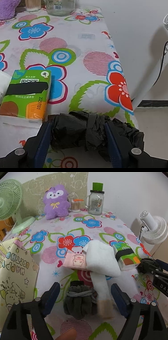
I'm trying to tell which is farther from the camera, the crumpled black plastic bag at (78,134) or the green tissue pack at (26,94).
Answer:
the green tissue pack
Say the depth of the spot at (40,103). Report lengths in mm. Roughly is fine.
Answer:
138 millimetres
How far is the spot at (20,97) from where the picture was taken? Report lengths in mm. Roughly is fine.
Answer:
139 millimetres
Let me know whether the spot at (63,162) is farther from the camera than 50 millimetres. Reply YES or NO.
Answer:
YES
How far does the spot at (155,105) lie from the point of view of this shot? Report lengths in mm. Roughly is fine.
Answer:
1053 millimetres
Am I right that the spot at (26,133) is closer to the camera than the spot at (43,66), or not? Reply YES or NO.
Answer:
YES
